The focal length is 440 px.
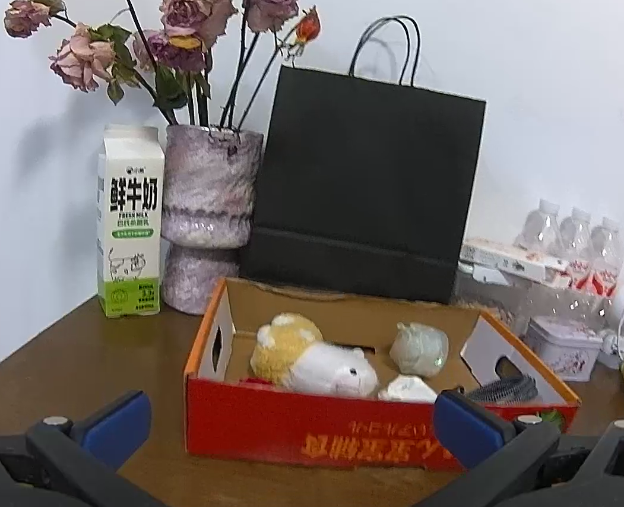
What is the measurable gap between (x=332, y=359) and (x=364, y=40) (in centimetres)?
43.9

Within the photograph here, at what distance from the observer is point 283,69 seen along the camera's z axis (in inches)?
19.87

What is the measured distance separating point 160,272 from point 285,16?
1.217 feet

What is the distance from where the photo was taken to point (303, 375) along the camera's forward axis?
394 mm

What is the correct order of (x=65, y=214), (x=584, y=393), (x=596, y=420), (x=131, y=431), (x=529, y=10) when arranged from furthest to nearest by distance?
(x=65, y=214) → (x=529, y=10) → (x=584, y=393) → (x=596, y=420) → (x=131, y=431)

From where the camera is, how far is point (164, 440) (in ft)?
1.04

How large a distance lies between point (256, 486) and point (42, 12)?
580 mm

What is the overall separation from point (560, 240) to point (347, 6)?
0.47 meters

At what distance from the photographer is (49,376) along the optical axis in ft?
1.19

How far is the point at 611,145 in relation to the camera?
58.5cm

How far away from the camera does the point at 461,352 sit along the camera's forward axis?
550 mm

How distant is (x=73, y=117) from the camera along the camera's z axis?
2.072 ft

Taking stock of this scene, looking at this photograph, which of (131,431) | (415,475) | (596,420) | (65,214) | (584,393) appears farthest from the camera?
(65,214)

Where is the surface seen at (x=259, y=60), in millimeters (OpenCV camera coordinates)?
(-74, -282, 599)

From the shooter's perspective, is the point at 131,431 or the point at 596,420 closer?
the point at 131,431

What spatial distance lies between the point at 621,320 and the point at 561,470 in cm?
64.9

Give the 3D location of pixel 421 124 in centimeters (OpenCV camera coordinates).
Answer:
(13.0, -15.4, 50.1)

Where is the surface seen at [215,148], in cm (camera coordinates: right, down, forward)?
(-11.4, -12.5, 50.8)

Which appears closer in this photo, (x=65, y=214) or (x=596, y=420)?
(x=596, y=420)

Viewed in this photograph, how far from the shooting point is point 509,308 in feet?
1.82

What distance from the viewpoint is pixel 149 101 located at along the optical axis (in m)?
0.62

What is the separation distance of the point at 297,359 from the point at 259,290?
132mm

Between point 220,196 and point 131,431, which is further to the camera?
point 220,196
